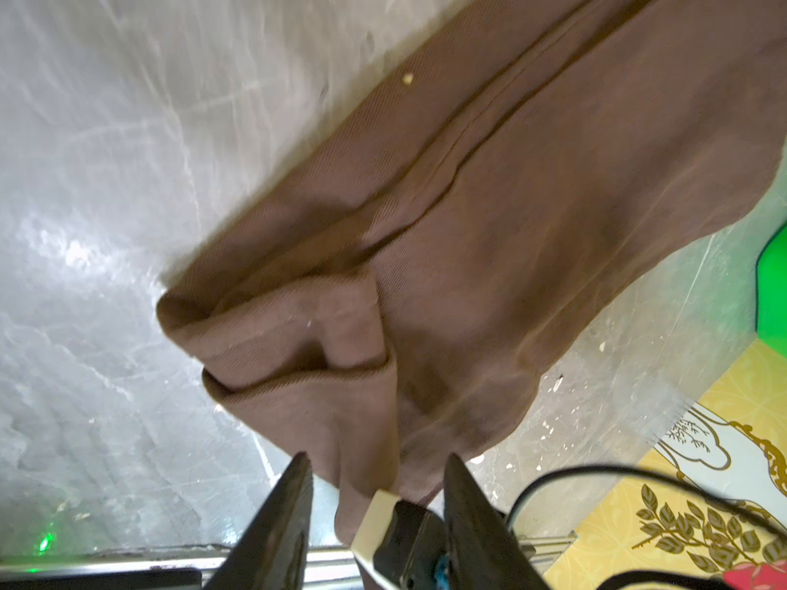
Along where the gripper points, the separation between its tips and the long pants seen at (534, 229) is 13 cm.
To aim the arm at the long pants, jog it 10 cm right and 3 cm up.
